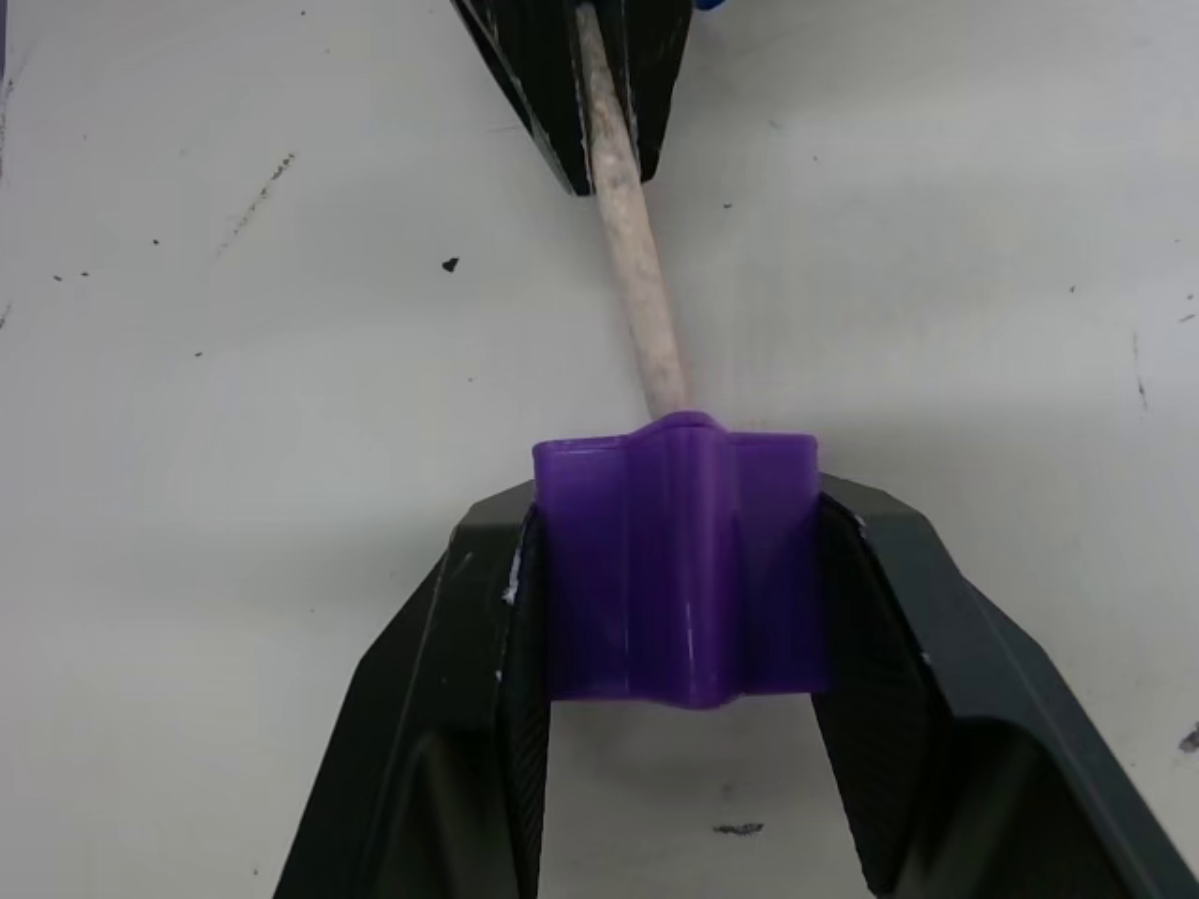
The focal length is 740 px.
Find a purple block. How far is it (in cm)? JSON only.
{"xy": [680, 523], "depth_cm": 7.6}
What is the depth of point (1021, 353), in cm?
10.3
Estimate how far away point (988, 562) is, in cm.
9.6
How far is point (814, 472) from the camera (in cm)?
8.3
